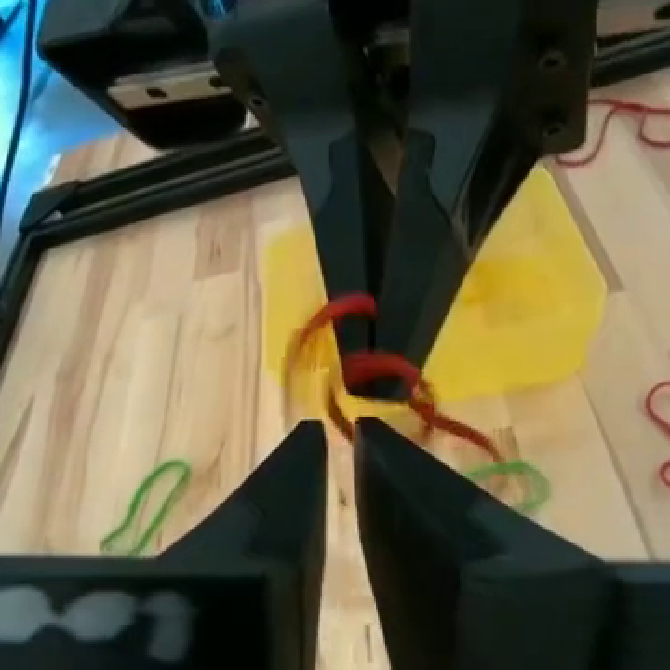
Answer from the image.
In camera coordinates, the shallow translucent yellow plastic bin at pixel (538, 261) has a depth of 40 centimetres.
